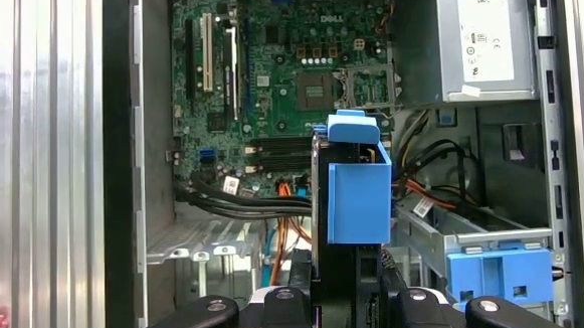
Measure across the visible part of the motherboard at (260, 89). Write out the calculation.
Actual size ~ 24.6 cm
Edges: (173, 89), (395, 89)
Size in pixels = 395 - 173 = 222 px
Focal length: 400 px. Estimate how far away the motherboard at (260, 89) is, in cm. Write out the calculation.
Depth = focal length * actual size / size in pixels = 400 * 24.6 / 222 = 44.3 cm
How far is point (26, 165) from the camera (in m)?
0.437
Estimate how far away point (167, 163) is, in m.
0.420
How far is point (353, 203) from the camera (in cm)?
12.0
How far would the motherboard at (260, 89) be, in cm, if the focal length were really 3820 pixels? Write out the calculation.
Depth = focal length * actual size / size in pixels = 3820 * 24.6 / 222 = 423.3 cm
